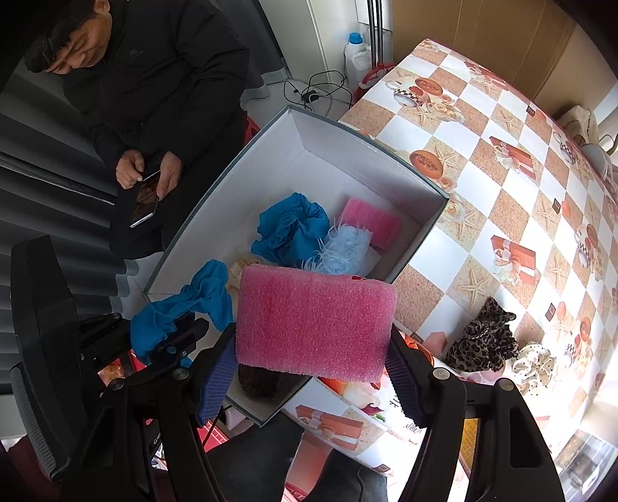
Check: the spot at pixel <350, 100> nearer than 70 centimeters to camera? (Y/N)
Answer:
N
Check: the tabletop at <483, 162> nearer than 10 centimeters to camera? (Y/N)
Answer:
N
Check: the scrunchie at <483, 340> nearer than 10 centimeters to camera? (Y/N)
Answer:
N
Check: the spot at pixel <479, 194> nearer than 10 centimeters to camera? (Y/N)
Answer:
N
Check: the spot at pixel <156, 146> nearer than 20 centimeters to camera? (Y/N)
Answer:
N
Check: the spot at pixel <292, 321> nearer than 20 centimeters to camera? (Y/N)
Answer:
Y
